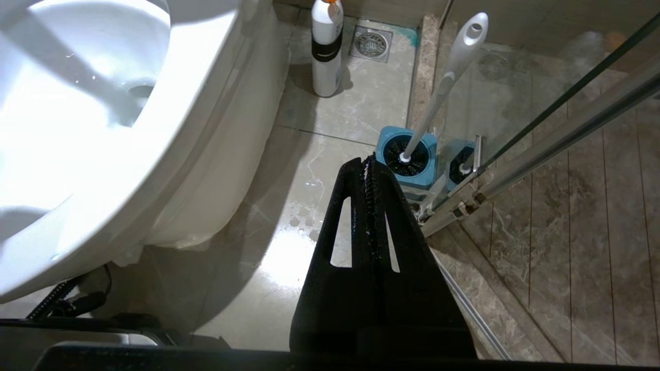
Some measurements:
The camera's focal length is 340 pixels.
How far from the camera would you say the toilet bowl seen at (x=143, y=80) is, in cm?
54.2
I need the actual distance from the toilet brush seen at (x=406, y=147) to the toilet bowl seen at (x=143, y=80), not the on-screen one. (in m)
0.443
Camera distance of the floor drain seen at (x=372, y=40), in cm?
86.6
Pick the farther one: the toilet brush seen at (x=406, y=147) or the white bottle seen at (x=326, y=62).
white bottle
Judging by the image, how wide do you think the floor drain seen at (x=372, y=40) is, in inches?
3.8
